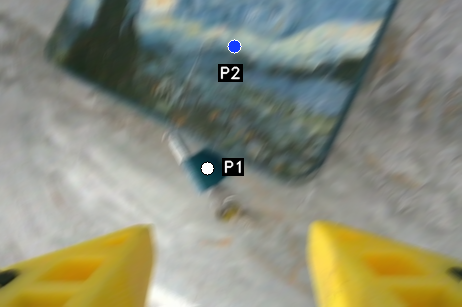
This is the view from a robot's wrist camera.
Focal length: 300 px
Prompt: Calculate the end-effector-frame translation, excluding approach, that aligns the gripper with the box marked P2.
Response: Right: 0.2 cm / up: 4.2 cm

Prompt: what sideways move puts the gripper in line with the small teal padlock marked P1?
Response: Left: 1.5 cm

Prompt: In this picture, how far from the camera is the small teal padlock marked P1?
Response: 20.2 cm

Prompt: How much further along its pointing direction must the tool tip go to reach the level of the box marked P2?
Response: 7.9 cm

